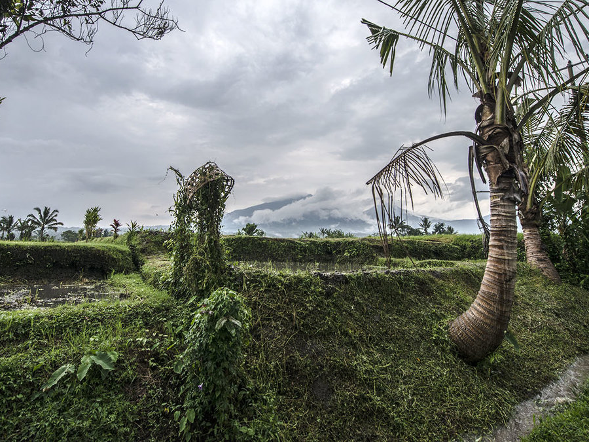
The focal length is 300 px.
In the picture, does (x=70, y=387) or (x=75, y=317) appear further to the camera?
(x=75, y=317)

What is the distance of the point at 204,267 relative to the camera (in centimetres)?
348

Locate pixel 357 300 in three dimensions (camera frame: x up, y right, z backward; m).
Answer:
(-1.08, 0.83, -4.13)

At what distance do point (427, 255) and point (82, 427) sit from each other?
13.6 metres

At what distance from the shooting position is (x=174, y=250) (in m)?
3.79

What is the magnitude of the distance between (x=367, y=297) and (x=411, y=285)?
1.10 m

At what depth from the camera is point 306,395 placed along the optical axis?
2.86 m

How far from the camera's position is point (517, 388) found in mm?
3831

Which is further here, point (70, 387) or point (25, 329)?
point (25, 329)

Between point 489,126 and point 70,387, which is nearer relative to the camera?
point 70,387

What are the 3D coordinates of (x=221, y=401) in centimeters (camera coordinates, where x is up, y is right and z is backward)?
(-145, -60, -239)

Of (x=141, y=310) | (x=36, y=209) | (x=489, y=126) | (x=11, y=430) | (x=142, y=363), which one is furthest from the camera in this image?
(x=36, y=209)

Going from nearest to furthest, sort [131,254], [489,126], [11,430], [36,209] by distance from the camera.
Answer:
[11,430]
[489,126]
[131,254]
[36,209]

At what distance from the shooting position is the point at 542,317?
582cm

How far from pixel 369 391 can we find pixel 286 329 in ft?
3.34

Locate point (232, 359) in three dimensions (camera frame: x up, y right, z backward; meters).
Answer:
(-1.15, -0.52, -2.47)

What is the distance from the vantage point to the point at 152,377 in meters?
2.59

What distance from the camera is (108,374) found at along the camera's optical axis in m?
2.46

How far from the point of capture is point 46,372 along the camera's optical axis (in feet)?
7.62

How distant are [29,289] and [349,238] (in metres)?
11.7

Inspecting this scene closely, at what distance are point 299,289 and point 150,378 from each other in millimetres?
1852

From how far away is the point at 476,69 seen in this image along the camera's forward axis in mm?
4181

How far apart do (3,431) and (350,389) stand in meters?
2.78
